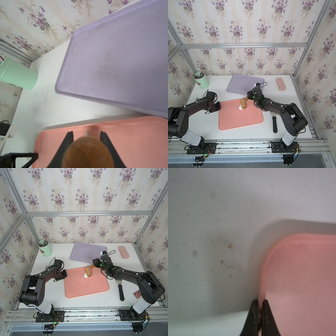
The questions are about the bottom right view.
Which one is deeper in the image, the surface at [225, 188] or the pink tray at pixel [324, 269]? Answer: The pink tray at pixel [324, 269].
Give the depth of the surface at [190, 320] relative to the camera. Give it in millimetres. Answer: 90 millimetres.
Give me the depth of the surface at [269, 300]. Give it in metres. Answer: 0.100 metres.
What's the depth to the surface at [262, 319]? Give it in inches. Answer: 2.8 inches.
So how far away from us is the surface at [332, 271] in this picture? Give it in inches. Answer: 3.9 inches.
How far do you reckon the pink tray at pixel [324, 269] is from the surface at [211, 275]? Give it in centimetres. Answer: 11.6 centimetres.
